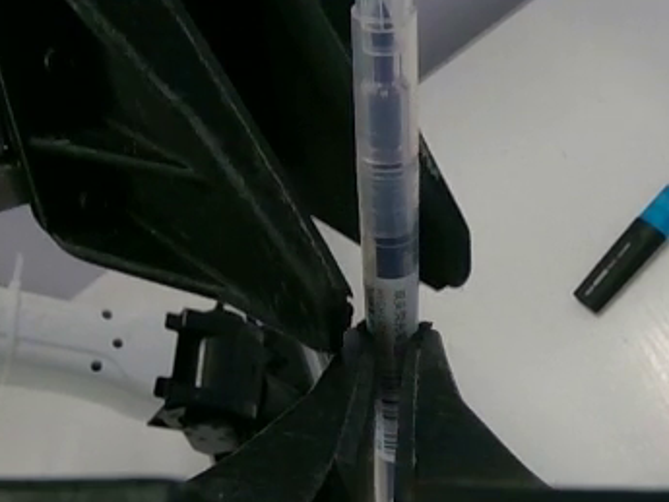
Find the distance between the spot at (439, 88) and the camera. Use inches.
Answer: Roughly 28.3 in from the viewpoint.
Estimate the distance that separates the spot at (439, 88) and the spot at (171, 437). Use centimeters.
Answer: roughly 40.5 cm
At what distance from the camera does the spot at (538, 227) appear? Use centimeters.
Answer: Estimated at 58.5 cm.
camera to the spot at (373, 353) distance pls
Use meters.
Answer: Estimated at 0.130 m.
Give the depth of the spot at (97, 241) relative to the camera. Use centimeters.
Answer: Estimated at 16.4 cm.
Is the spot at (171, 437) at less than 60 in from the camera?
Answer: yes
